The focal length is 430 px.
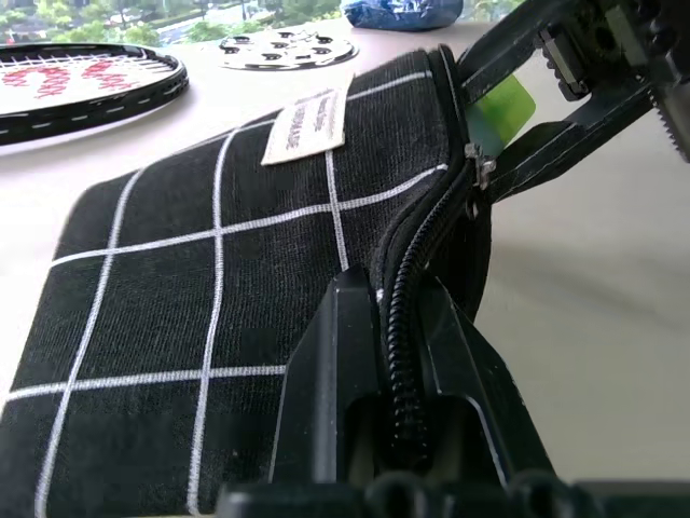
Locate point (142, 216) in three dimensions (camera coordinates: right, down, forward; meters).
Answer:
(-0.071, -0.016, 0.150)

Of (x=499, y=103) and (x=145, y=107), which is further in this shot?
(x=145, y=107)

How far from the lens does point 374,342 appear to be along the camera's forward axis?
0.07m

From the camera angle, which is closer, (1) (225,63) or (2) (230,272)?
(2) (230,272)

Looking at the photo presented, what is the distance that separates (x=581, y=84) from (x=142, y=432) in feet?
0.52

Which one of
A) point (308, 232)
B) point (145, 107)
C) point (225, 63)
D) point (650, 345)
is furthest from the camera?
point (225, 63)

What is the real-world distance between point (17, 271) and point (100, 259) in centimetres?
5.7

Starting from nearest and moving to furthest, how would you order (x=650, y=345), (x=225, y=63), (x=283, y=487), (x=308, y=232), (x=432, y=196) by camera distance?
1. (x=283, y=487)
2. (x=432, y=196)
3. (x=308, y=232)
4. (x=650, y=345)
5. (x=225, y=63)

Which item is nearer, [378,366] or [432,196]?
[378,366]

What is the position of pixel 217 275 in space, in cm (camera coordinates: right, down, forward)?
(-3.8, 0.4, 12.6)

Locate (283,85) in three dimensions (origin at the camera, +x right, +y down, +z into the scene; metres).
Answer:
(-0.057, -0.165, 0.398)

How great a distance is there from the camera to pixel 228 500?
1.86 inches

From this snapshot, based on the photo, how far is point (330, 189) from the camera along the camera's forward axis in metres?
0.12

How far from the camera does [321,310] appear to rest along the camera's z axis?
0.08 meters

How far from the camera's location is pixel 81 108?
0.849ft

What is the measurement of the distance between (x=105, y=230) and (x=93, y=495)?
89 millimetres

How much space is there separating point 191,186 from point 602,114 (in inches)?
5.19

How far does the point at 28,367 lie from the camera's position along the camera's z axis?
0.13 meters

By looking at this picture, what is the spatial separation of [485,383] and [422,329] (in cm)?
1.3

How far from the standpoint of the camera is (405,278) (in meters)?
0.08

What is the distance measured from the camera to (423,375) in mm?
66

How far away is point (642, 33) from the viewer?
0.10 m
